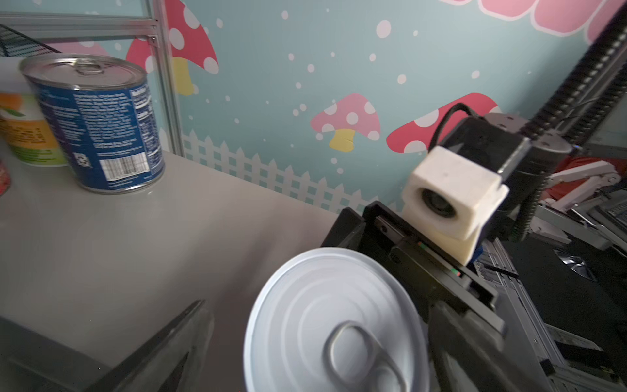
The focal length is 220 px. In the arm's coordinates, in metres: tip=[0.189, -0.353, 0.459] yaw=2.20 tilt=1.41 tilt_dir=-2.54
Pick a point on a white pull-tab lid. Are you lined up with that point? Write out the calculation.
White pull-tab lid: pixel (335, 322)
Going straight down, the gripper lands at: (313, 321)
Offset right in the picture ≈ 0.010 m
Offset up in the picture ≈ 0.000 m
Picture right, in the arm's axes = (cos(yaw), sin(yaw)) = (cos(2.20), sin(2.20)) = (-0.589, 0.808)
Picture up, in the arm's axes = (-sin(yaw), cos(yaw)) = (-0.808, -0.589)
Move = offset right · picture right + offset up · picture up = 0.010 · (-0.589, 0.808) + 0.000 · (-0.808, -0.589) = (-0.006, 0.008) m
Target = tip + move = (0.189, -0.353) + (-0.006, 0.008) = (0.183, -0.345) m
Length of the move = √((-0.006)² + 0.008²) = 0.010 m
Lined up (within 0.02 m)? 0.010 < 0.02, so yes
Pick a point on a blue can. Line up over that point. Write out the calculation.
Blue can: pixel (98, 129)
Going straight down, the gripper lands at: (313, 321)
Offset right in the picture ≈ -0.201 m
Offset up in the picture ≈ 0.149 m
Picture right, in the arm's axes = (cos(yaw), sin(yaw)) = (cos(2.20), sin(2.20)) = (-0.589, 0.808)
Picture up, in the arm's axes = (-sin(yaw), cos(yaw)) = (-0.808, -0.589)
Move = offset right · picture right + offset up · picture up = -0.201 · (-0.589, 0.808) + 0.149 · (-0.808, -0.589) = (-0.002, -0.250) m
Target = tip + move = (0.189, -0.353) + (-0.002, -0.250) = (0.187, -0.603) m
Length of the move = √((-0.002)² + (-0.250)²) = 0.250 m
Lined up before the move (within 0.02 m)? 0.250 ≥ 0.02, so no
